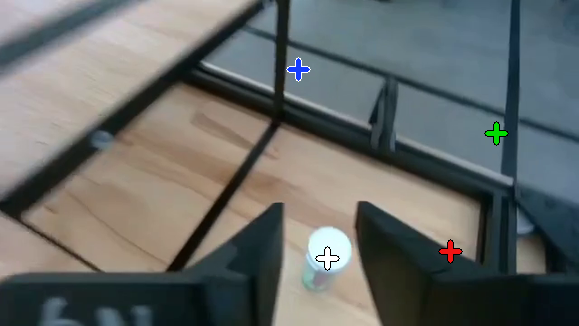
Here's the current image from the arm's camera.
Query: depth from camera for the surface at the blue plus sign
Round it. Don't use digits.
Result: one hundred seventy-five centimetres
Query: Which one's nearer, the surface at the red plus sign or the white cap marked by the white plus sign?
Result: the surface at the red plus sign
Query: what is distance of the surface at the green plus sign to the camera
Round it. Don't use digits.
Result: one hundred fifty-one centimetres
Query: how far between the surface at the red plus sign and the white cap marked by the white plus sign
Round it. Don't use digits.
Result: eleven centimetres
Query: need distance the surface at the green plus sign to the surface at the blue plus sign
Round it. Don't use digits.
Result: one hundred thirteen centimetres
